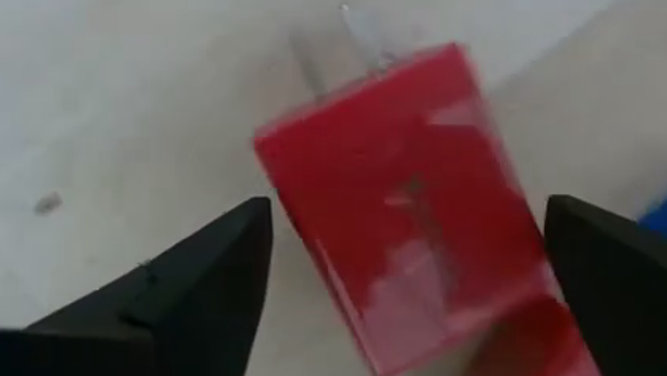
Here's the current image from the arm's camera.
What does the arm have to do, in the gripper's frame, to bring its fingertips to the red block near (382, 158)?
Left by 0.2 inches, up by 0.6 inches, back by 0.2 inches
